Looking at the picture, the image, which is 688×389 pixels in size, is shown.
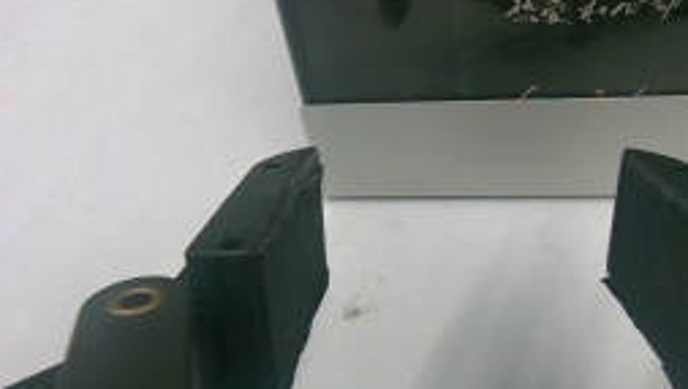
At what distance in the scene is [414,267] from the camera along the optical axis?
14.1 centimetres

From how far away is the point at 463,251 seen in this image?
14.1 centimetres

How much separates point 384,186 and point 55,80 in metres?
0.129

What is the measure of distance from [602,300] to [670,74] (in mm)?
51

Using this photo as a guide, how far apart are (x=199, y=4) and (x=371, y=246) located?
0.414ft

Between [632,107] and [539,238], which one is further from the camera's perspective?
[539,238]

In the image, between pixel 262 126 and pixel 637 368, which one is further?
pixel 262 126

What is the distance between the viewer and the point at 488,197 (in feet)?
0.486

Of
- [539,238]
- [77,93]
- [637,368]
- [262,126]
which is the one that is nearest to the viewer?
[637,368]

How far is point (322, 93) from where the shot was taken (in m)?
0.124

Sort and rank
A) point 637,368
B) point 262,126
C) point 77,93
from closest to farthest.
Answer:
point 637,368 < point 262,126 < point 77,93

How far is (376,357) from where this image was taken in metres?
0.130

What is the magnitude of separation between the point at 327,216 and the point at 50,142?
97 mm

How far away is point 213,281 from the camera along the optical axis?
0.073 metres

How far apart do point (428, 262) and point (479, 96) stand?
42 mm

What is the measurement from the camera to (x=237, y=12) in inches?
8.53

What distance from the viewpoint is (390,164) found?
14.6 centimetres

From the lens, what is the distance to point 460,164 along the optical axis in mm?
142

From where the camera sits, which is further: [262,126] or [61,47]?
[61,47]

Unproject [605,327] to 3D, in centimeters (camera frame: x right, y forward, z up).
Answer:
(5.7, 12.1, -2.9)

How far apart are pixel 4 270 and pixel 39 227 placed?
14 mm

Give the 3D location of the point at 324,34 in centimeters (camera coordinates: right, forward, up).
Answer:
(-0.3, 11.2, 3.0)

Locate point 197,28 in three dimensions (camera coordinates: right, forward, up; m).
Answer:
(-0.050, 0.216, 0.057)
